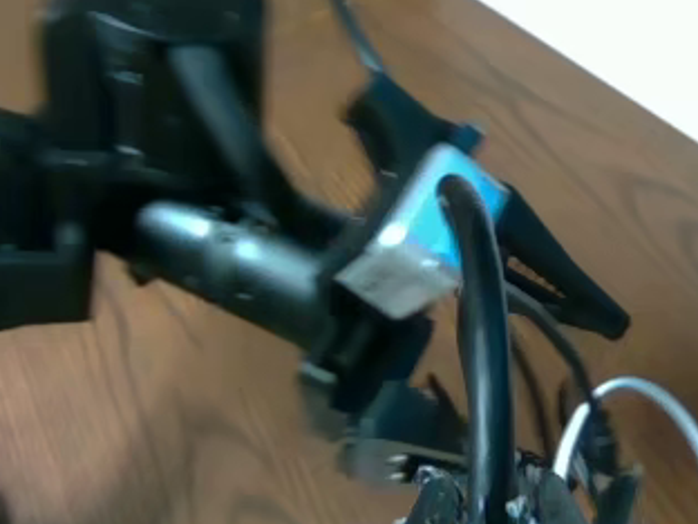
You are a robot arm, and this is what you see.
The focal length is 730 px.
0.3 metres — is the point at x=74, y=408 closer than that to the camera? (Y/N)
N
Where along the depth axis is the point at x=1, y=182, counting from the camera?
Approximately 28.4 centimetres
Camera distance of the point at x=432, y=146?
Approximately 21.7 centimetres
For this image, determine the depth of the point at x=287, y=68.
Approximately 96.7 centimetres
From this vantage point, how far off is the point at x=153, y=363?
Approximately 69.7 centimetres
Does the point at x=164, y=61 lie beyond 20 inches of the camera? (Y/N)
N
